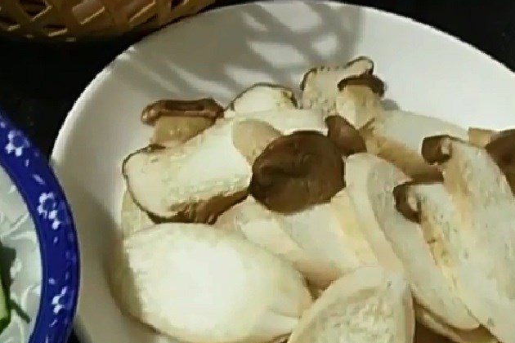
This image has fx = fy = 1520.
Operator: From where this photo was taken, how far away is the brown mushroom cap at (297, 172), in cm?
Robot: 63.3 cm
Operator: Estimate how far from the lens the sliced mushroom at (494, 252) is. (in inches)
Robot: 24.4 in
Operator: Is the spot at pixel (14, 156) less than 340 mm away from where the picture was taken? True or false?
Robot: false
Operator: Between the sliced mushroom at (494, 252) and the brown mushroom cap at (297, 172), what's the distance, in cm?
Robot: 8.8 cm
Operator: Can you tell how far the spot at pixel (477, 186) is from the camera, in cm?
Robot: 63.6 cm
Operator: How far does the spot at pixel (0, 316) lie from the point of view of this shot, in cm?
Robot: 58.7 cm
